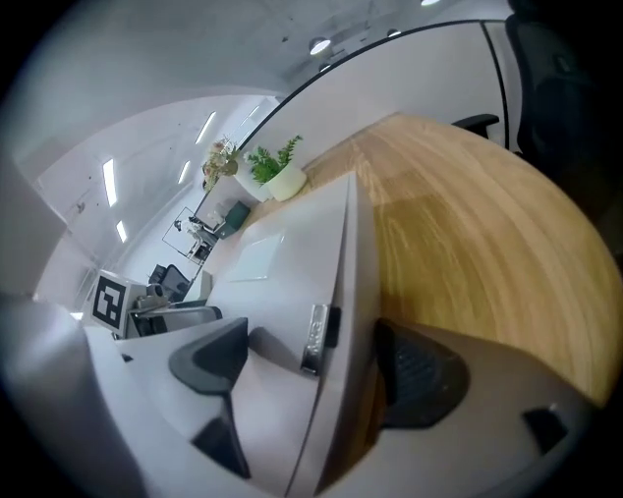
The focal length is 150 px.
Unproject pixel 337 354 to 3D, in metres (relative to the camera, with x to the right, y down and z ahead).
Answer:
(0.014, 0.056, 0.069)

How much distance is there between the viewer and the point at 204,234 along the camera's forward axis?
2454 mm

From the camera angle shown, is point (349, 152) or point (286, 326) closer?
point (286, 326)

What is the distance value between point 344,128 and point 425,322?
0.602 metres

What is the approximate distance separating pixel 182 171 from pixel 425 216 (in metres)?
6.172

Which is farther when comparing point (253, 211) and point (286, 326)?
point (253, 211)

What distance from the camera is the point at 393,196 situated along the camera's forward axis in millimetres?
171

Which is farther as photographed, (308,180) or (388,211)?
(308,180)

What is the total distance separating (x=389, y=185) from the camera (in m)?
0.188

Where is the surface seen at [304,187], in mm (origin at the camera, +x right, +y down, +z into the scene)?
(-21, -177, 404)

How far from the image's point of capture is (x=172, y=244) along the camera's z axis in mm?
3313

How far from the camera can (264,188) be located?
524mm

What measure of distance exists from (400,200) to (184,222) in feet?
10.083

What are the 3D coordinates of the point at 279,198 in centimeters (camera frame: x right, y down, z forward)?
(-9.9, -15.6, 44.2)

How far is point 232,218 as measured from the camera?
0.645 metres

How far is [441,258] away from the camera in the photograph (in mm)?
99

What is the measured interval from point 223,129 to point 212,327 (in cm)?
581.2

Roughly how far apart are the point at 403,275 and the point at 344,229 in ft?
0.215

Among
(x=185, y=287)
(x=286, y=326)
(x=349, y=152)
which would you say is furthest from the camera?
(x=185, y=287)

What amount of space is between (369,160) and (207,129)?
564.1 cm

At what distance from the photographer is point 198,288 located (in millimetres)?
390

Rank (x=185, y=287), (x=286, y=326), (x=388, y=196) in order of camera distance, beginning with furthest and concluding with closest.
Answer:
1. (x=185, y=287)
2. (x=388, y=196)
3. (x=286, y=326)

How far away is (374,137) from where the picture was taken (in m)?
0.325
